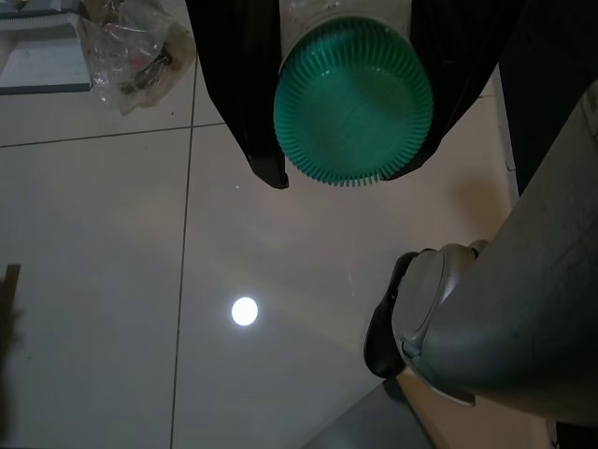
the green ribbed cap at pixel [353, 98] distance from viewpoint ... 2.6 in
the spot at [175, 357] depth ... 23.8 in
estimated depth of the spot at [141, 99] ... 26.6 in
the spot at [204, 156] depth value ... 25.9 in
viewer distance to the spot at [420, 126] ... 2.8 in
